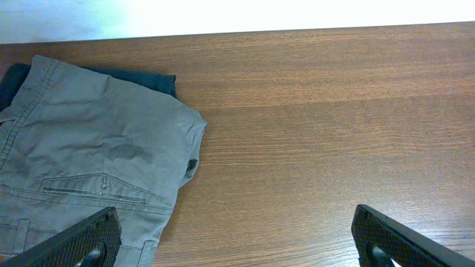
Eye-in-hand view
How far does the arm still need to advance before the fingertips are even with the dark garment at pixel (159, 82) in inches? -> 12.7 inches
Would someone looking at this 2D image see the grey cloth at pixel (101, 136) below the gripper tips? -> no
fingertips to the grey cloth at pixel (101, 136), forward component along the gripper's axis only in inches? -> 9.0 inches
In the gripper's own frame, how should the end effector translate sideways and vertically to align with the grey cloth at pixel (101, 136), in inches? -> left by 7.5 inches; down by 3.1 inches
